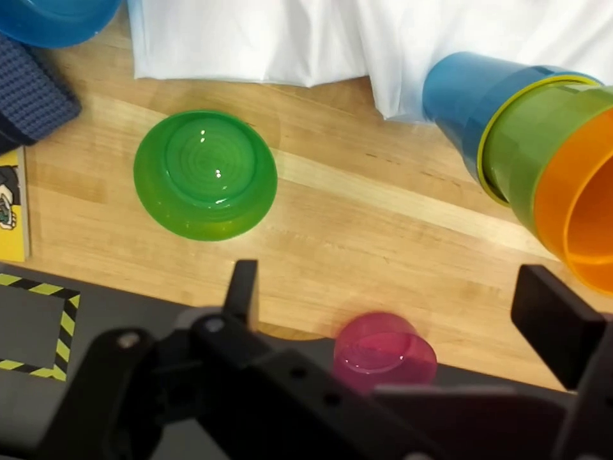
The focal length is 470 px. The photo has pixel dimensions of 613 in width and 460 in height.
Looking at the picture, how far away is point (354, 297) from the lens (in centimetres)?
52.7

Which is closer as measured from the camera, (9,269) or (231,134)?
(231,134)

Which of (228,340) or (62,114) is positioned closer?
(228,340)

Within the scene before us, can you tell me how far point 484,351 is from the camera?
23.02 inches

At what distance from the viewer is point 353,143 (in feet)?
1.432

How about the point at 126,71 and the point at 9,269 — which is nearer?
the point at 126,71

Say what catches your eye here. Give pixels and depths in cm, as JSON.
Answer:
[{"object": "round magenta plastic bowl", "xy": [384, 350], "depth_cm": 56.6}, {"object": "wooden tabletop", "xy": [340, 217], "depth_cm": 47.5}]

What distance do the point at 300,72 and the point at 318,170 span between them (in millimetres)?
103

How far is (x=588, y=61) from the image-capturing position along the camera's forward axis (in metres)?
0.409

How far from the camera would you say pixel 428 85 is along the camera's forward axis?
1.303ft

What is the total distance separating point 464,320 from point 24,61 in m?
0.505

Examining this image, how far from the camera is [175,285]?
502 mm

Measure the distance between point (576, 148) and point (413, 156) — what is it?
0.801 ft

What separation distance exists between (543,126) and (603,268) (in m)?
0.079

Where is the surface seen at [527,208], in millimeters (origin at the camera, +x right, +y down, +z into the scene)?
(109, -11, 231)

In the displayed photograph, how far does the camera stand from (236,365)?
0.095 meters

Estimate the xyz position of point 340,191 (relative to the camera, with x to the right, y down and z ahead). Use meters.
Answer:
(0.033, -0.038, 0.460)

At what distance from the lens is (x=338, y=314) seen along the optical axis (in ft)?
1.766
